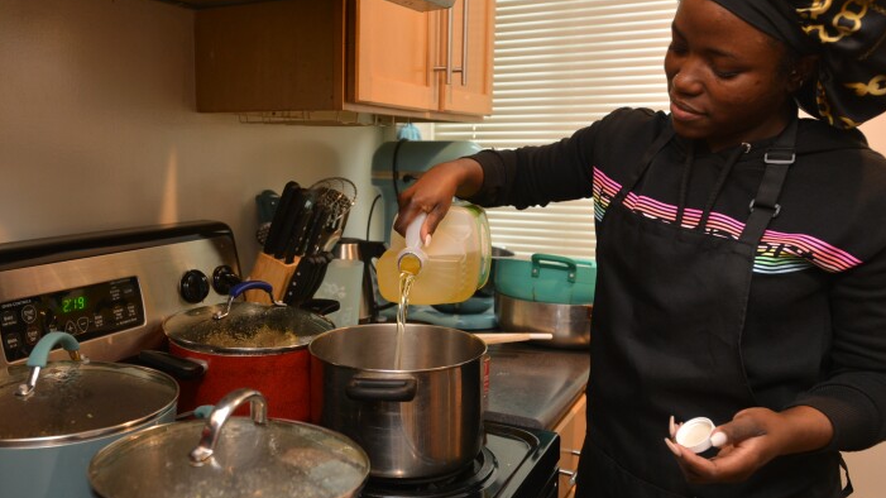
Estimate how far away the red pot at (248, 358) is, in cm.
94.8
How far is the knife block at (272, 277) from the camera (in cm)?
125.2
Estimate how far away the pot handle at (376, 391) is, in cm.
79.5
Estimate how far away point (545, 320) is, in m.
1.613
